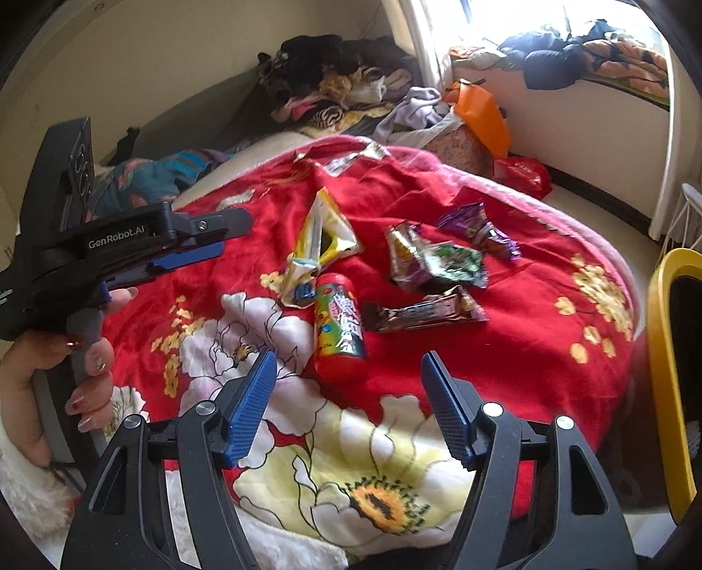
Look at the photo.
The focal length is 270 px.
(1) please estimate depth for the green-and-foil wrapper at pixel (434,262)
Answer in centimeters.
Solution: It's about 18.6 centimeters away.
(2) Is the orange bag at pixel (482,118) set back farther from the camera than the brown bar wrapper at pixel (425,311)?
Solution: yes
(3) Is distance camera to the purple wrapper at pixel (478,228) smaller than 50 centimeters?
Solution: yes
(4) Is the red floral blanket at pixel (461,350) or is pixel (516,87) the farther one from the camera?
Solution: Pixel (516,87) is farther.
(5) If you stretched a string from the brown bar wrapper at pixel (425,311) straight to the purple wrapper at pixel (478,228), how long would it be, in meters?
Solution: approx 0.107 meters
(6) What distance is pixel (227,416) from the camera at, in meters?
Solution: 0.073 meters from the camera.
